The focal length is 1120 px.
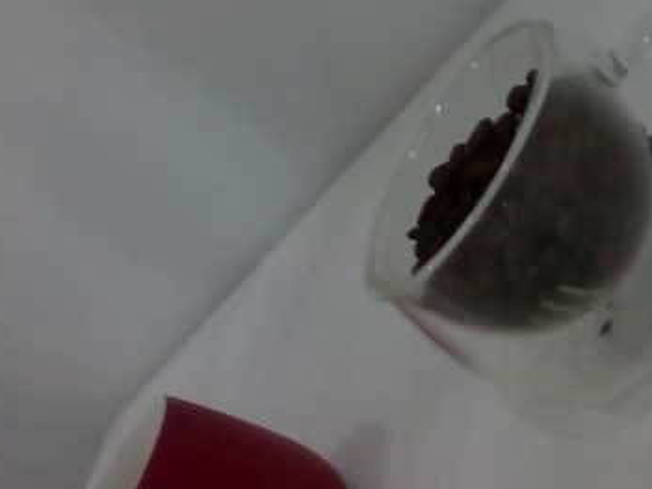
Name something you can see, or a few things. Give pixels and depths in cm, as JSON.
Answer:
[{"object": "coffee beans", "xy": [522, 205], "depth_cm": 27.8}]

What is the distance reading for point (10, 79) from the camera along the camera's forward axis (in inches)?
29.49

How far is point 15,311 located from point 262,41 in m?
0.368

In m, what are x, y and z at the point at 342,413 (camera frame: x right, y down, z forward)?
(0.008, 0.076, 0.514)

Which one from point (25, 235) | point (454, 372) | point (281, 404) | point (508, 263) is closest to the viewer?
point (508, 263)

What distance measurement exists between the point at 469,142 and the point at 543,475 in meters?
0.101

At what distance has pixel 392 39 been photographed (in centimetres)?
66.3

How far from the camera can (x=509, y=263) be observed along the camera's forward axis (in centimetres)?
28.6

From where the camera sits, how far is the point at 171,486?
1.308 feet

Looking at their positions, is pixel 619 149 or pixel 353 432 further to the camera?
pixel 353 432

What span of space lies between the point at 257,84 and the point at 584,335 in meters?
0.405

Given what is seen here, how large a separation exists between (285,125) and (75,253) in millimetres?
226

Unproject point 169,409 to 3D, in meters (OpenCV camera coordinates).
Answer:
(-0.056, 0.060, 0.417)

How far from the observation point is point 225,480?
16.06 inches

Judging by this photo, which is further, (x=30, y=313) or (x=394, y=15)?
(x=30, y=313)

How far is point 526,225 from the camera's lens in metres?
0.281

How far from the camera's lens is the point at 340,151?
0.736 m

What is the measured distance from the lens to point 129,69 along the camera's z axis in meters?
0.722
